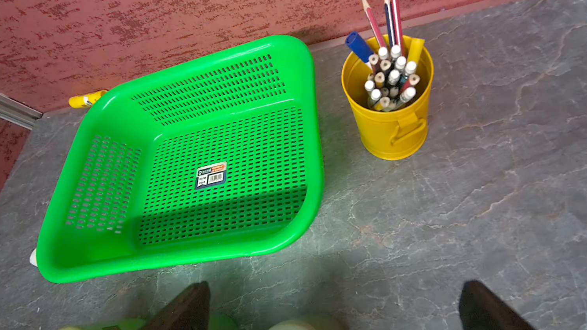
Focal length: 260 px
Measure the sideways offset of the green basket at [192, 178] from the jaws.
a. 0.227 metres to the left
b. 0.227 metres to the right
a.
Along the approach direction, how far must the gripper still advance to reach the green basket?
a. 0.769 metres
b. 0.187 metres
c. 0.480 metres
d. 0.300 metres
d.
